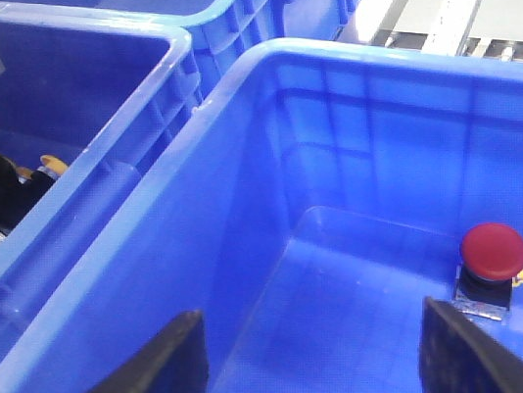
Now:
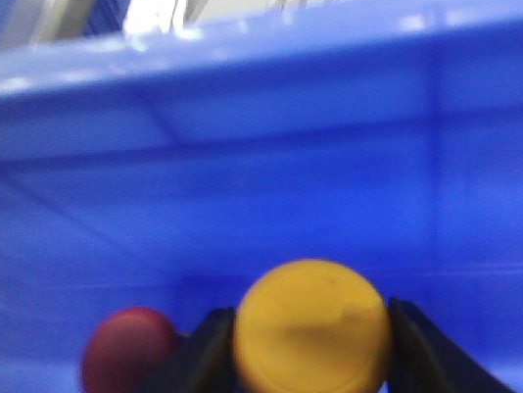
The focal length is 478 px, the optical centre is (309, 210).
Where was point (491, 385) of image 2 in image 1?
on the gripper
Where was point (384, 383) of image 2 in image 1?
on the gripper
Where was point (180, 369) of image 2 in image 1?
on the gripper
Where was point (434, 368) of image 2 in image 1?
on the gripper
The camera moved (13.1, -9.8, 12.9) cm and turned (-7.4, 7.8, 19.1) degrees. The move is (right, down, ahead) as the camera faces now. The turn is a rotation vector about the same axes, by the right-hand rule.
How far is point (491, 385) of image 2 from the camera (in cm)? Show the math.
Match in image 1: it moves with the camera, so can't triangulate
Estimated depth ≈ 7.7 cm
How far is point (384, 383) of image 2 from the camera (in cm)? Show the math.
Match in image 1: it moves with the camera, so can't triangulate
Estimated depth ≈ 8.9 cm
